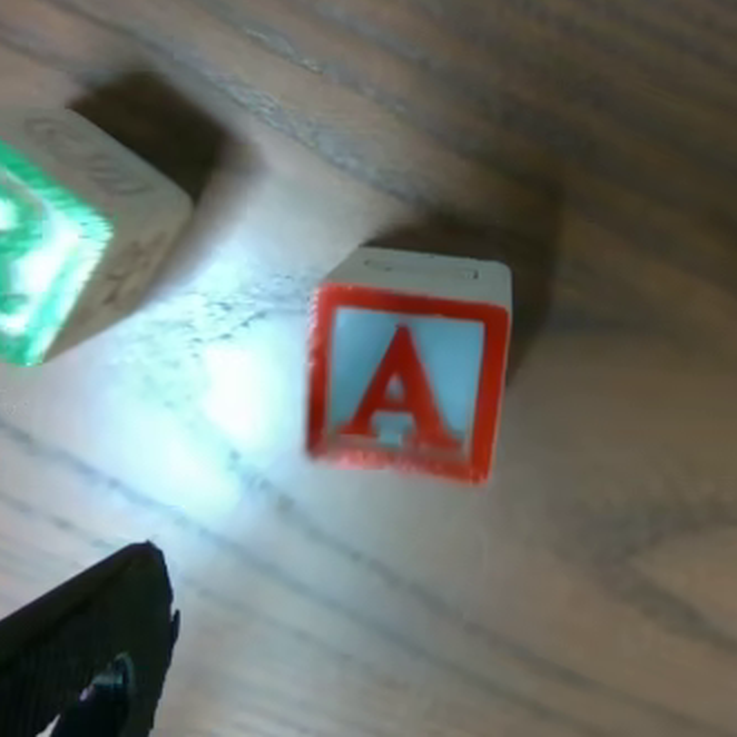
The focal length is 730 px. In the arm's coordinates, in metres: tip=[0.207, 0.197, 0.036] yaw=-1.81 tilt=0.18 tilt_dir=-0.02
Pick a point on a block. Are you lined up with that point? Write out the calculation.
Block: pixel (404, 384)
Going straight down, the gripper lands at: (473, 445)
Offset right in the picture ≈ -0.009 m
Offset up in the picture ≈ 0.025 m
Picture right, in the arm's axes = (cos(yaw), sin(yaw)) = (cos(-1.81), sin(-1.81)) = (-0.237, -0.972)
Picture up, in the arm's axes = (-sin(yaw), cos(yaw)) = (0.972, -0.237)
Move = offset right × picture right + offset up × picture up = -0.009 × (-0.237, -0.972) + 0.025 × (0.972, -0.237) = (0.026, 0.003) m
Goal = tip + move = (0.207, 0.197) + (0.026, 0.003) = (0.233, 0.200) m
Distance to move = √(0.026² + 0.003²) = 0.026 m
Lined up (within 0.02 m)? 0.026 ≥ 0.02, so no
